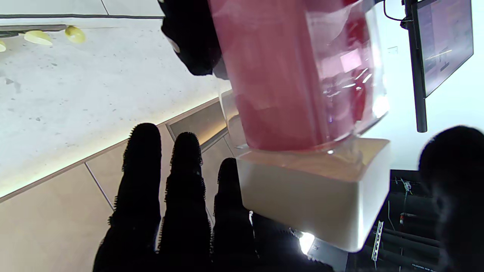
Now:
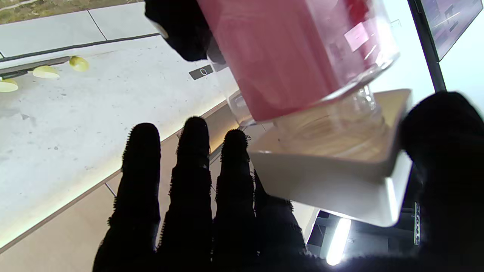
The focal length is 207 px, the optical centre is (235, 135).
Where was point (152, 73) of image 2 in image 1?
[151, 57]
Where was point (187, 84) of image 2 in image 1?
[184, 74]
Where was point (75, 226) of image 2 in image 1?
[47, 201]
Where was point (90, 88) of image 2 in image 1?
[84, 62]
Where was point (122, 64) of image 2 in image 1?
[121, 43]
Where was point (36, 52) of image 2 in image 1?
[31, 14]
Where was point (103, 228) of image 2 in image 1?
[75, 208]
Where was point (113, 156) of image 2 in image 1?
[97, 136]
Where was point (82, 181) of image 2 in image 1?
[61, 157]
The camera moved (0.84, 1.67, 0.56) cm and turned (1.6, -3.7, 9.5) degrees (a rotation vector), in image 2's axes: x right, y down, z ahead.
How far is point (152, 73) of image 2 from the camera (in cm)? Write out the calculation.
Match in image 1: (151, 57)
Lens distortion: small
Corrected for the turn = (151, 57) rotated by (-1.6, 3.7, -9.5) degrees = (156, 79)
Shift in y = 79 - 73 = 6 px, too small to triangulate
Estimated depth: about 67.2 cm
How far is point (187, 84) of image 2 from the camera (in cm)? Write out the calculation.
Match in image 1: (184, 74)
Lens distortion: small
Corrected for the turn = (184, 74) rotated by (-1.6, 3.7, -9.5) degrees = (190, 89)
Shift in y = 89 - 84 = 5 px, too small to triangulate
Estimated depth: about 75.2 cm
